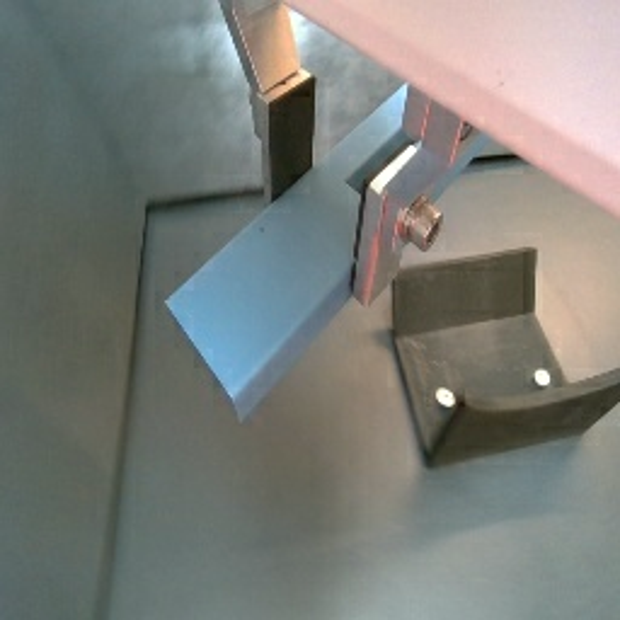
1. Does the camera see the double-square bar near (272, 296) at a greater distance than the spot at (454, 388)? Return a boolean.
False
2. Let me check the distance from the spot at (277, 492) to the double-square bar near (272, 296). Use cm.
About 15.6 cm.
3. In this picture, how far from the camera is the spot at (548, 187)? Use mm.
About 388 mm.
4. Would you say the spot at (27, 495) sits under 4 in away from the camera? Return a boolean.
False
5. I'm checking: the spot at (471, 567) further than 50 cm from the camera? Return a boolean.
False
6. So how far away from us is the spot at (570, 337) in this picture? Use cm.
About 30.6 cm.
